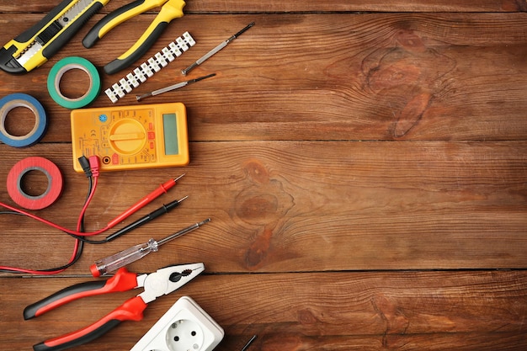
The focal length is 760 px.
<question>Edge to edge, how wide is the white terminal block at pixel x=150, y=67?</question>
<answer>16 millimeters</answer>
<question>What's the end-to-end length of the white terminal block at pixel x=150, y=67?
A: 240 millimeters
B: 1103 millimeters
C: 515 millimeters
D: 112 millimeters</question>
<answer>D</answer>
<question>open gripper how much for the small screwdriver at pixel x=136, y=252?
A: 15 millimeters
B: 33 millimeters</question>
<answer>A</answer>
